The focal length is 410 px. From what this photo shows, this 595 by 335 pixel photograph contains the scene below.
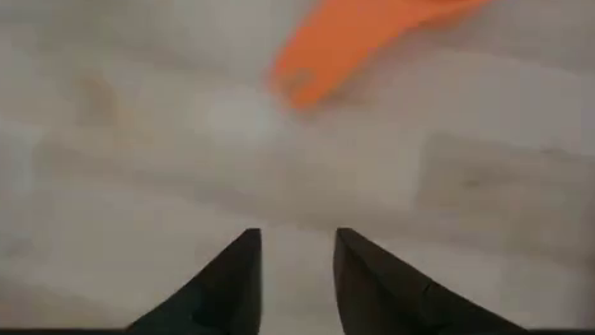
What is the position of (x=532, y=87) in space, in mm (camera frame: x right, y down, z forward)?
(124, -42, 228)

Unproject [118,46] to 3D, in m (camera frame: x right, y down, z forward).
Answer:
(-0.104, -0.070, 0.230)

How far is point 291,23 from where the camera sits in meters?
0.23

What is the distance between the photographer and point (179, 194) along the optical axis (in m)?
0.22

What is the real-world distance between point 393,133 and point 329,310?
101mm

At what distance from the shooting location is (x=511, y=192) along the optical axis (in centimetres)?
22.5

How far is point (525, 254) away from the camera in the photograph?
0.22 m

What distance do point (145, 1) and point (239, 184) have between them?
12.0 cm

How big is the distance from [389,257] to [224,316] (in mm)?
41

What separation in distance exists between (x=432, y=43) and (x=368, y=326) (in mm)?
188

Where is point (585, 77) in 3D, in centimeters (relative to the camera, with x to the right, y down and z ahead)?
(15.1, -4.7, 22.9)

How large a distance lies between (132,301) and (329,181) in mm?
129

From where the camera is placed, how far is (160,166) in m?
0.23

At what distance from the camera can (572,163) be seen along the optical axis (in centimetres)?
22.6

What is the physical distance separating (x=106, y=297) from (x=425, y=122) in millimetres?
202

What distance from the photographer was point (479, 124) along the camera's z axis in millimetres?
227

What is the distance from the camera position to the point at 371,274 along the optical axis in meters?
0.08

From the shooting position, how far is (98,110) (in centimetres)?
22.8
